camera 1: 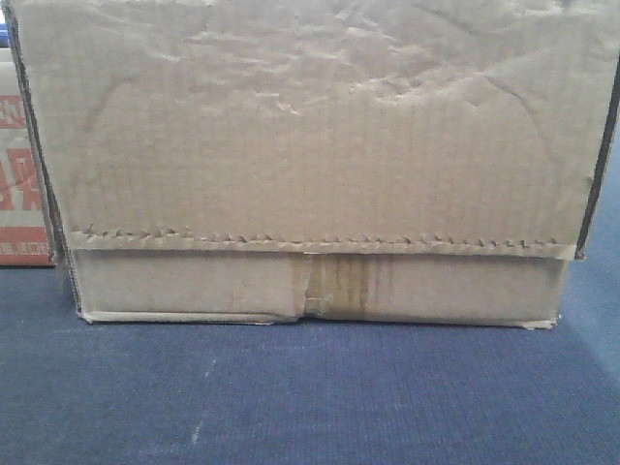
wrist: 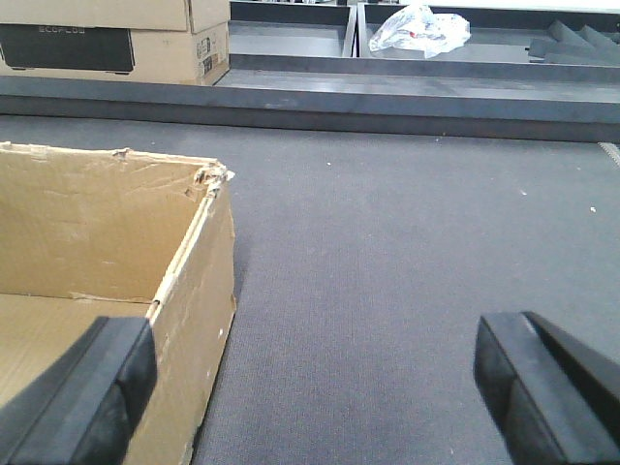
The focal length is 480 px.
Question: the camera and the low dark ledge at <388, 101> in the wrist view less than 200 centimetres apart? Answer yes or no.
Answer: yes

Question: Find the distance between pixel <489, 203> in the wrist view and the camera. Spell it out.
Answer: seventy-two centimetres

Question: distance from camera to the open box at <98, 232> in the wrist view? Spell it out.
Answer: forty-four centimetres

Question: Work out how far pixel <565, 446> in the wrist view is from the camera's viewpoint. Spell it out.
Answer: seven centimetres

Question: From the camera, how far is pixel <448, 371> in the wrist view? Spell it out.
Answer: forty-seven centimetres

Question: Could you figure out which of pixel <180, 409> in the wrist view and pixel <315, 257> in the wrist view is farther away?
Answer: pixel <315, 257> in the wrist view

